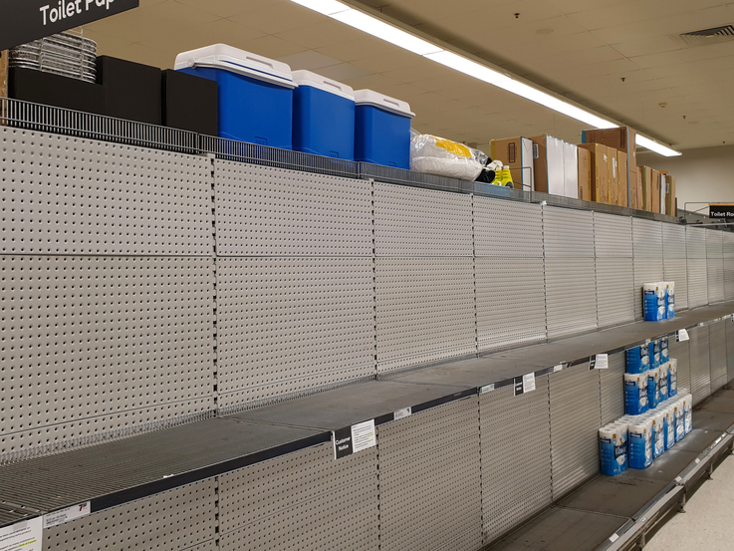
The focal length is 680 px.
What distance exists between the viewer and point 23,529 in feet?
3.98

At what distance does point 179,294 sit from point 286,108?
2.65 feet

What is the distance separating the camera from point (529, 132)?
1209 centimetres

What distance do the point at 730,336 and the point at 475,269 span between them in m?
6.14

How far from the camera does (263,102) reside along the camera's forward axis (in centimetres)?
235

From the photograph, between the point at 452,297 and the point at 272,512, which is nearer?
the point at 272,512

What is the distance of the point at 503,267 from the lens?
3760 mm

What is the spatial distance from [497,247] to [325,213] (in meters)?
1.40

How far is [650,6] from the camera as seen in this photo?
6324 millimetres

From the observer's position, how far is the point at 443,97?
31.0 feet

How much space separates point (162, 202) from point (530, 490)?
265 centimetres

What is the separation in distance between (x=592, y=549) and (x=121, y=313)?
2.50 m

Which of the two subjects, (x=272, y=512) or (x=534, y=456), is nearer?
(x=272, y=512)

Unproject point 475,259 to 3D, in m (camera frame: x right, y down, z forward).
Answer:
(0.56, -0.08, 3.52)

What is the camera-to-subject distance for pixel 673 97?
968 centimetres

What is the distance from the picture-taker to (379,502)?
270 cm

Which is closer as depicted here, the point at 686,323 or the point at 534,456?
the point at 534,456

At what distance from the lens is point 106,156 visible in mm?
1879

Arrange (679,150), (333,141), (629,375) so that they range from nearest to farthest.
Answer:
(333,141), (629,375), (679,150)

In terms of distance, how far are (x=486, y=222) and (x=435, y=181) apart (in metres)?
0.51

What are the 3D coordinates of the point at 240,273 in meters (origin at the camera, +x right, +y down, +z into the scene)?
(-0.42, -0.01, 2.25)

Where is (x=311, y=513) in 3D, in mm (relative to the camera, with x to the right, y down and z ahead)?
(-196, 836, 2400)

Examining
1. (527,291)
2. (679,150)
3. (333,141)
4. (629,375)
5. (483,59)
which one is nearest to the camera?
(333,141)
